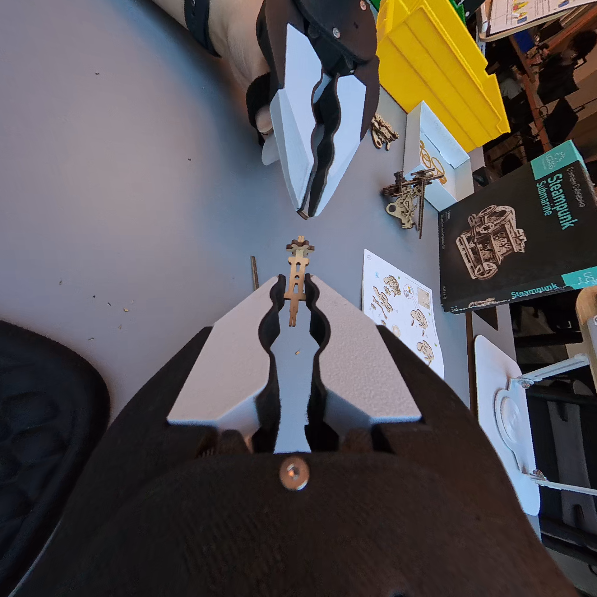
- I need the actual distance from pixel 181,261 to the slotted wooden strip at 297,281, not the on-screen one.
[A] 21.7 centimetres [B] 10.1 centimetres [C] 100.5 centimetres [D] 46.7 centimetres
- [B]
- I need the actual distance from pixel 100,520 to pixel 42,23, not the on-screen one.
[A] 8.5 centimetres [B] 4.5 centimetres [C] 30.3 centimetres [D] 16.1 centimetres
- [C]
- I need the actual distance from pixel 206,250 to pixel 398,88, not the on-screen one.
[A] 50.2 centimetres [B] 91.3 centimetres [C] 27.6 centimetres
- [A]
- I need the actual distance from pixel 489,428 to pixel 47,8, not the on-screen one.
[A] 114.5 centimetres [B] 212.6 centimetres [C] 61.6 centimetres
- [C]
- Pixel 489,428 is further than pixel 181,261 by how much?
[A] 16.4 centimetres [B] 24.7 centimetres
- [A]
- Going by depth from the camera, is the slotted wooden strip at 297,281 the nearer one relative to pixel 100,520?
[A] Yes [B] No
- [B]
